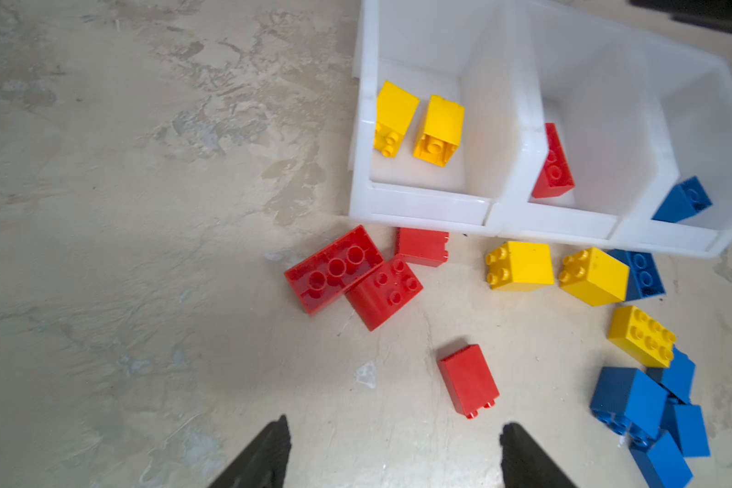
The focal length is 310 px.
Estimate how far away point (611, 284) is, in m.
0.255
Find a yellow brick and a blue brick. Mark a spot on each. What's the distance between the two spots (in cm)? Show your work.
Yellow brick: at (592, 277), depth ≈ 25.3 cm
Blue brick: at (660, 461), depth ≈ 24.4 cm
Difference in the image plane ≈ 14.5 cm
Depth difference = 25.3 - 24.4 = 0.9 cm
Straight-line distance = √(difference in the image plane² + depth difference²) = √(14.5² + 0.9²) = 14.5 cm
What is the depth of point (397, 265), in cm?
22.6
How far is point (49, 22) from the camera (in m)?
0.227
